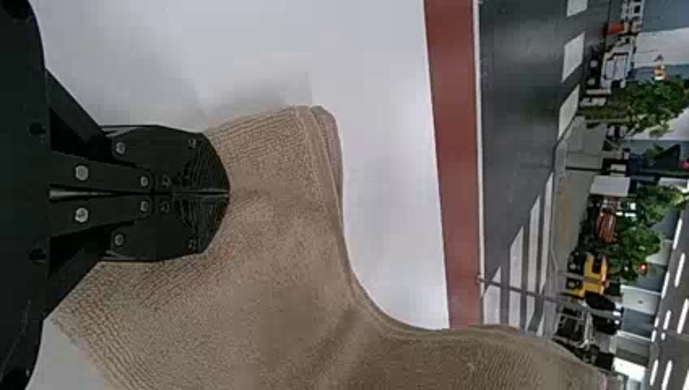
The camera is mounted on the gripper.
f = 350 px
Can you tell me which is farther away, the spot at pixel (649, 353) or the spot at pixel (395, 252)? Reply in plain English.
Answer: The spot at pixel (649, 353), it's more distant.
Can you tell me which is farther away, the spot at pixel (493, 182) or the spot at pixel (572, 121)? Reply in plain English.
Answer: The spot at pixel (572, 121), it's more distant.
Can you tell me which is farther away, the spot at pixel (473, 98) or the spot at pixel (524, 69)? Reply in plain English.
Answer: The spot at pixel (524, 69), it's more distant.
What's the length of the vector from the spot at pixel (576, 60) to the spot at pixel (473, 98)? Roughly is fine. Reply in plain English.
Answer: approx 17 feet
What depth does the camera see the spot at pixel (576, 60) at? Roughly is fine. Reply in plain English.
Answer: Around 21 feet.
If I drew a straight line from the spot at pixel (493, 182) to the spot at pixel (395, 252), how long would it be? Roughly is fine. Reply in plain English.
Answer: Around 11 feet, point to point.
